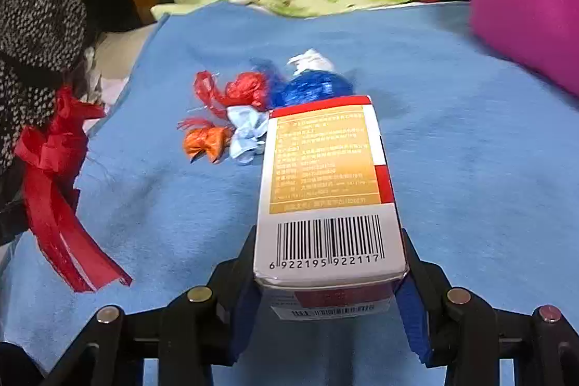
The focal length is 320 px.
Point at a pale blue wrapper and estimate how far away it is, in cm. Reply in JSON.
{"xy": [247, 137], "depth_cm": 33.1}
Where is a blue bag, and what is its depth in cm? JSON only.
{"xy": [314, 87], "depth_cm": 30.1}
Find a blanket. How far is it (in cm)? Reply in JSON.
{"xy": [528, 199], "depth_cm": 22.5}
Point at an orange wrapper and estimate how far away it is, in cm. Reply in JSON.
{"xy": [205, 144], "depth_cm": 35.5}
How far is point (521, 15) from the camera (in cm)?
30.6
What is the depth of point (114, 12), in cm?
88.9
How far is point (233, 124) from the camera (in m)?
0.365
